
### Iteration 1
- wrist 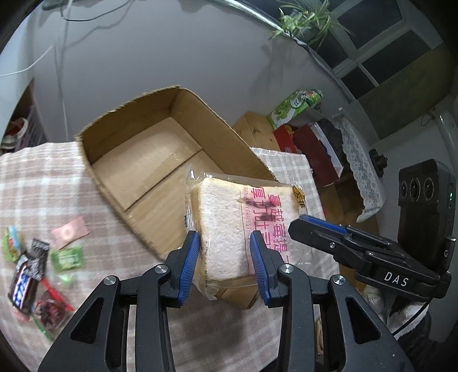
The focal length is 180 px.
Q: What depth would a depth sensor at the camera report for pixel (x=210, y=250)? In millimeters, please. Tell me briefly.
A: I'd estimate 112 mm.

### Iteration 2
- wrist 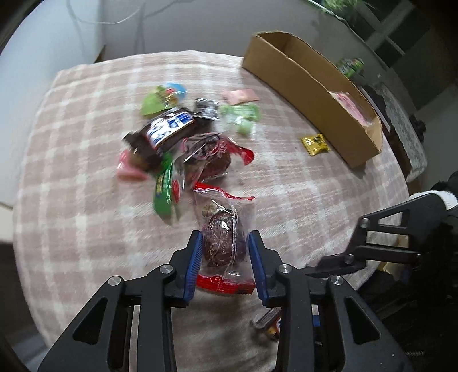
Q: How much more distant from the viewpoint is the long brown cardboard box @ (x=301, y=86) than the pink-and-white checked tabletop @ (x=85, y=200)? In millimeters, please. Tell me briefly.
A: 77 mm.
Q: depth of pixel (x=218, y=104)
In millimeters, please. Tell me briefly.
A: 187 mm.
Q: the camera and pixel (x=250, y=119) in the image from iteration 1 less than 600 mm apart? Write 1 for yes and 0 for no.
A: 0
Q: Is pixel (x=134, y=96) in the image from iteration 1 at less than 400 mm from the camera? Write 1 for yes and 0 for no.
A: 0
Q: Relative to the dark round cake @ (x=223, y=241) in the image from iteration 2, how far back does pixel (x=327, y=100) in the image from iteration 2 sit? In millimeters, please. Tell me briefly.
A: Estimated 64 mm.
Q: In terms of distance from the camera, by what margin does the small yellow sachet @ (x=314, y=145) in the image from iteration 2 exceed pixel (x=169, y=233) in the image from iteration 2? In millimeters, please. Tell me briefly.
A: 78 mm.
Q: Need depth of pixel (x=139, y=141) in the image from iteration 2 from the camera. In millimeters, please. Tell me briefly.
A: Roughly 125 mm from the viewpoint.
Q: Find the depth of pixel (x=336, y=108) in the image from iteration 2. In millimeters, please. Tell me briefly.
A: 180 mm, roughly.
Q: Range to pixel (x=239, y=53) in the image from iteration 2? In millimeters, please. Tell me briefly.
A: It's 575 mm away.
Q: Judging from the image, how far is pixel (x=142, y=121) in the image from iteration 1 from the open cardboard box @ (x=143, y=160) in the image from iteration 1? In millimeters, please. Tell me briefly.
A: My estimate is 57 mm.
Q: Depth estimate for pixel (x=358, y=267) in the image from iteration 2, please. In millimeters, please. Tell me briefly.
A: Estimated at 92 mm.
